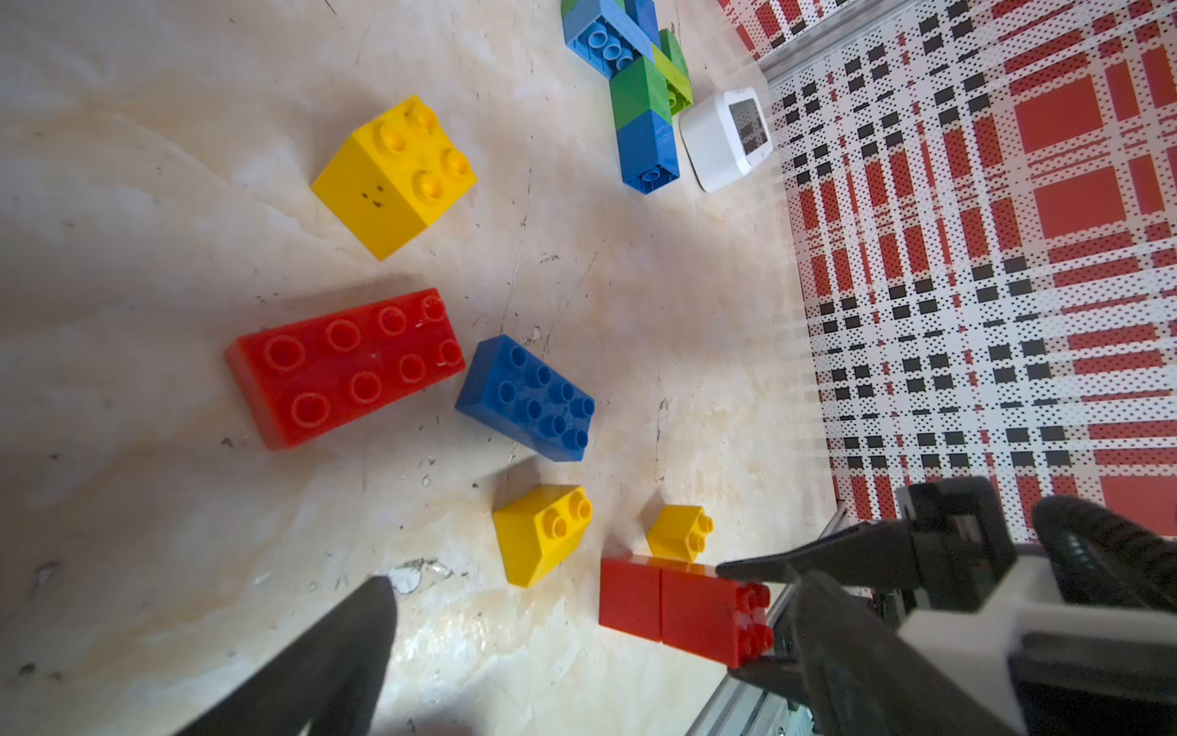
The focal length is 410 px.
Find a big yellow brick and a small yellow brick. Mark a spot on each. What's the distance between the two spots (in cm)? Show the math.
Big yellow brick: at (393, 176), depth: about 13.0 cm
Small yellow brick: at (540, 532), depth: about 16.6 cm
Gap in the image plane: about 12.6 cm
Depth gap = 16.6 - 13.0 = 3.6 cm
Distance = sqrt(gap in the image plane^2 + depth gap^2) = sqrt(12.6^2 + 3.6^2) = 13.1 cm
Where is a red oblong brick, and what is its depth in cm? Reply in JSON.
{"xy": [344, 366], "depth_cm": 12.9}
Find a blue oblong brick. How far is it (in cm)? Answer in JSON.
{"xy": [525, 397], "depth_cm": 18.3}
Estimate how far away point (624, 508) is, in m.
0.255
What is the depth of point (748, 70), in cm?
64.4
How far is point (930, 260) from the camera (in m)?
0.628
